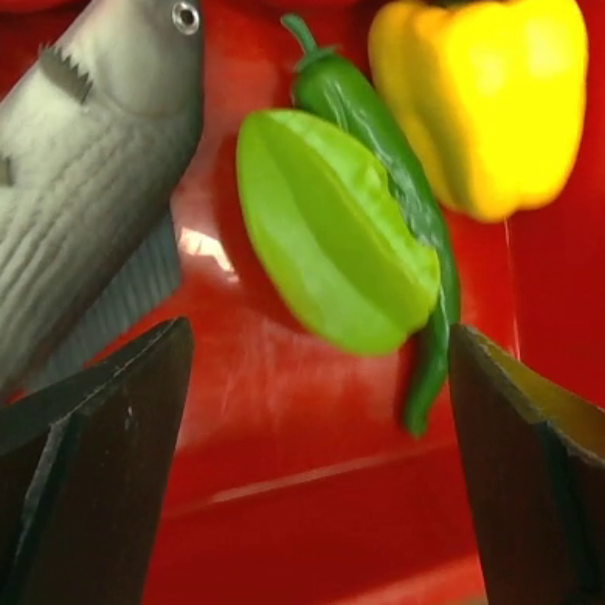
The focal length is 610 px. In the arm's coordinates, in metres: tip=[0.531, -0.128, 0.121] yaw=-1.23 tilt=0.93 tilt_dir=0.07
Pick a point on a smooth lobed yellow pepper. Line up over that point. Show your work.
Smooth lobed yellow pepper: pixel (481, 78)
Where the gripper would land: (243, 309)
Gap right in the image ≈ 0.070 m
Gap up in the image ≈ 0.082 m
Image right, in the arm's axes = (cos(yaw), sin(yaw)) = (cos(-1.23), sin(-1.23)) = (0.334, -0.942)
Image up, in the arm's axes = (-sin(yaw), cos(yaw)) = (0.942, 0.334)
Move = gap right · image right + gap up · image up = 0.070 · (0.334, -0.942) + 0.082 · (0.942, 0.334) = (0.101, -0.039) m
New position = tip + move = (0.531, -0.128) + (0.101, -0.039) = (0.632, -0.167) m
Length of the move = √(0.101² + (-0.039)²) = 0.108 m
Lined up before the move (within 0.02 m)? 0.108 ≥ 0.02, so no
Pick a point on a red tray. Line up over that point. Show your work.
Red tray: pixel (304, 501)
Where the gripper would land: (243, 309)
Gap right in the image ≈ 0.023 m
Gap up in the image ≈ -0.074 m
Image right, in the arm's axes = (cos(yaw), sin(yaw)) = (cos(-1.23), sin(-1.23)) = (0.334, -0.942)
Image up, in the arm's axes = (-sin(yaw), cos(yaw)) = (0.942, 0.334)
Move = gap right · image right + gap up · image up = 0.023 · (0.334, -0.942) + (-0.074) · (0.942, 0.334) = (-0.062, -0.046) m
New position = tip + move = (0.531, -0.128) + (-0.062, -0.046) = (0.469, -0.174) m
Length of the move = √((-0.062)² + (-0.046)²) = 0.077 m
Lined up before the move (within 0.02 m)? 0.077 ≥ 0.02, so no
